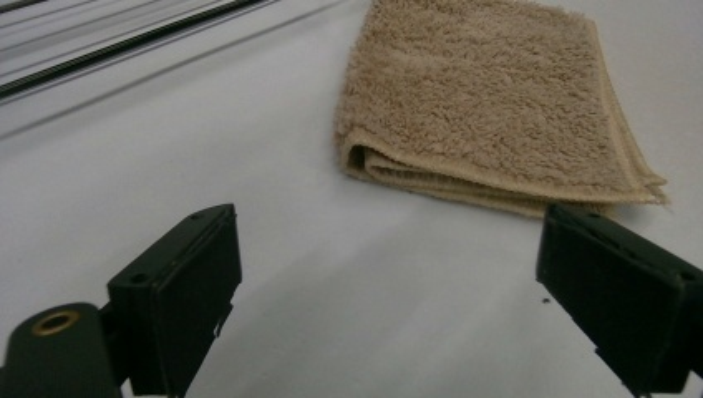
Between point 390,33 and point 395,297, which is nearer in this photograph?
point 395,297

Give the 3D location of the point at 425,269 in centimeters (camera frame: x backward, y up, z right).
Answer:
(-13.2, -2.6, 2.7)

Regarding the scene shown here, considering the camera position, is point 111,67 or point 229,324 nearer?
point 229,324

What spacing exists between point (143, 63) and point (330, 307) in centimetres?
15.0

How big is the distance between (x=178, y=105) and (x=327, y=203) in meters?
0.084

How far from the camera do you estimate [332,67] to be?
18.3 centimetres

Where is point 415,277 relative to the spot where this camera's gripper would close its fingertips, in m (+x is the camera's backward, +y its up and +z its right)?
(-0.017, -0.022, 0.013)

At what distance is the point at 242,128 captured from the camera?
0.521 ft

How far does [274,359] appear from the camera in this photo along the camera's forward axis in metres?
0.112

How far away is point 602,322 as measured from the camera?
74mm

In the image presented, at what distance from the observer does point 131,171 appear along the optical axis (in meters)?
0.143

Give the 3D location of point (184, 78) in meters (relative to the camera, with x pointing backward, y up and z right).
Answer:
(-0.172, 0.058, -0.079)

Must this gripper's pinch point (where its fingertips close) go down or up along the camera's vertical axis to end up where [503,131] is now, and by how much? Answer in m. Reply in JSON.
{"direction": "up", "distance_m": 0.034}

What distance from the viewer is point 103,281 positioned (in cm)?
12.1

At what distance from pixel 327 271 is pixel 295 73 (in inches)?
4.07

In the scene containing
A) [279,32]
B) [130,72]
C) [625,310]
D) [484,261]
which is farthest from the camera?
[279,32]

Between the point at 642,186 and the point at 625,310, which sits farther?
the point at 642,186

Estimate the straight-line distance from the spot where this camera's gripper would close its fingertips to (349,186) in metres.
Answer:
0.039

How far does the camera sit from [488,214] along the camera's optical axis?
0.146m

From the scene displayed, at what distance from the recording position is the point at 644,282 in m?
0.064

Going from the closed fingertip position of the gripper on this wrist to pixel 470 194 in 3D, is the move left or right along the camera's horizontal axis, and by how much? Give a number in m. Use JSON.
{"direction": "right", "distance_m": 0.038}

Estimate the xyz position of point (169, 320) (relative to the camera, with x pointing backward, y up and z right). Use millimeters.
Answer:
(-62, -21, -32)

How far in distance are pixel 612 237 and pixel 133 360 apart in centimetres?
9.3

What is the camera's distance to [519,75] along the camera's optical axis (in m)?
0.167

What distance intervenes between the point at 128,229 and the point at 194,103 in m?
0.065

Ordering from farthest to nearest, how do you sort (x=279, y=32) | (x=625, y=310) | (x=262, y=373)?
(x=279, y=32) → (x=262, y=373) → (x=625, y=310)

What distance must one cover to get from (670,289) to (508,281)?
0.241 feet
